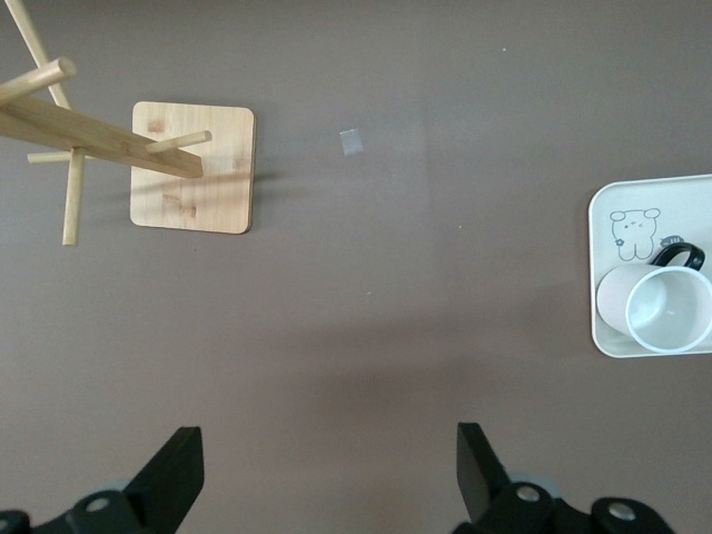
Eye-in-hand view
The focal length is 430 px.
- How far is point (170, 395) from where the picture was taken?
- Approximately 596 millimetres.
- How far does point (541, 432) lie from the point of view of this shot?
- Looks like 564 millimetres.
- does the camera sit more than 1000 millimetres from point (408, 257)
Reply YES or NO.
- NO
